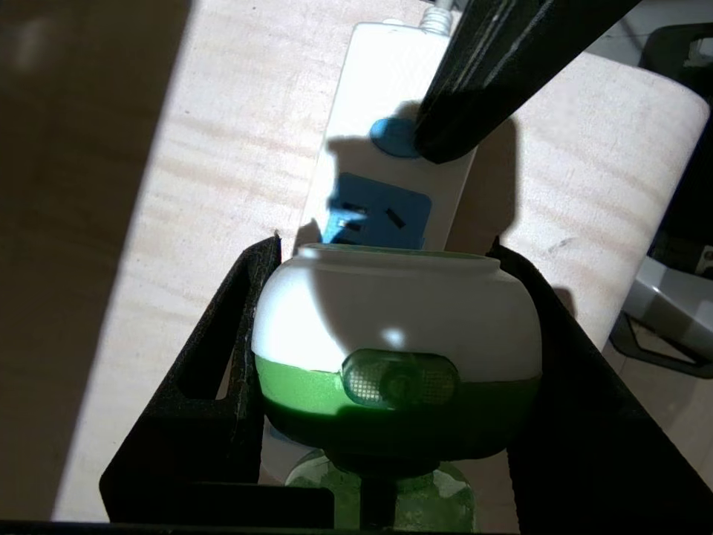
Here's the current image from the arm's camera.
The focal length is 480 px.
The distance from the camera to the surface at (182, 303) comes out to 20.9 cm.
The surface at (592, 66) appears at a camera distance of 18.3 cm.
The distance from the camera to the surface at (316, 256) is 9.0 cm.
The camera is separated from the surface at (183, 324) by 21.0 cm.
The surface at (266, 75) lies at roughly 19.5 cm from the camera.
